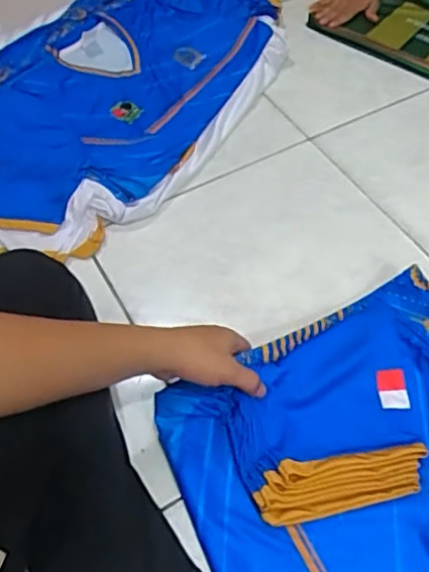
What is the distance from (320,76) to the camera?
108.0cm

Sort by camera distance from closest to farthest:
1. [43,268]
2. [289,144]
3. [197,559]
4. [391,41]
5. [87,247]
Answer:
[197,559] → [43,268] → [87,247] → [289,144] → [391,41]

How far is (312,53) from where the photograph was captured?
1.14m

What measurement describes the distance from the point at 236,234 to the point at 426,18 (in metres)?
0.65

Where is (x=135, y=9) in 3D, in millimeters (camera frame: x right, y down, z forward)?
(-142, -498, 1091)

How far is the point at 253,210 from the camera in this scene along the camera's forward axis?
3.023 feet

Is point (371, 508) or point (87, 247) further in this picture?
point (87, 247)

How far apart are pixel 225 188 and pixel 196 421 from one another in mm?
393

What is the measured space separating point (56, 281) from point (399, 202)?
1.663 ft

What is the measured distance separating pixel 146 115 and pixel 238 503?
604 mm

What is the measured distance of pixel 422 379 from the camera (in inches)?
28.35

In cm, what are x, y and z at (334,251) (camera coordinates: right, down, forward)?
(17.0, -4.9, 85.7)

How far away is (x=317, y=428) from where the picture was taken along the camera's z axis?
692 mm

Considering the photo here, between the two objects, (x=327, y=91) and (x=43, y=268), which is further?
(x=327, y=91)

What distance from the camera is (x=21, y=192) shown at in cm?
89.5

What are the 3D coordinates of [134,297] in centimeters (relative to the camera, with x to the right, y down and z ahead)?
(-10.2, 1.3, 82.3)

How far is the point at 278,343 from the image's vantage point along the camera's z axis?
0.73m

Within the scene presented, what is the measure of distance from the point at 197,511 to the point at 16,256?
1.109ft

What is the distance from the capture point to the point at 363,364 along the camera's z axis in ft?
2.40

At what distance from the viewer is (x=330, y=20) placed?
1.16m

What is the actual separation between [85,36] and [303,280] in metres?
0.59

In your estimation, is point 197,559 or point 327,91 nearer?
point 197,559

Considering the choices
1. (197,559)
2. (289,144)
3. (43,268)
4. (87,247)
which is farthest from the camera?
(289,144)
